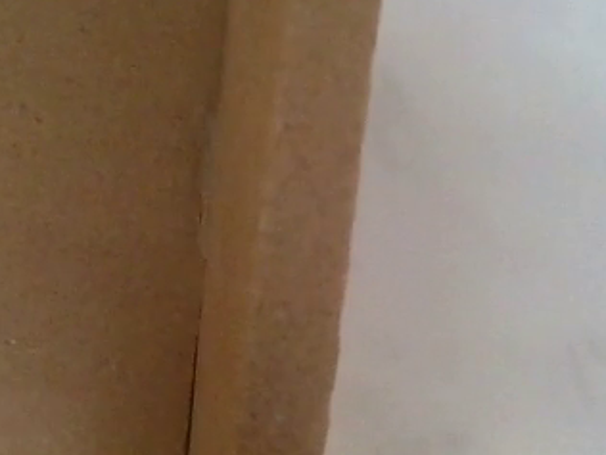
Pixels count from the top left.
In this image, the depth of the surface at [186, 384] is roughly 0.101m.
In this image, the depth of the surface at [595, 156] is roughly 0.116m.
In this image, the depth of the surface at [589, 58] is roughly 0.116m.
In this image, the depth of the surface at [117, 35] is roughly 0.098m.
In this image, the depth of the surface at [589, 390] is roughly 0.117m.
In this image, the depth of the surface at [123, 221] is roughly 0.099m.
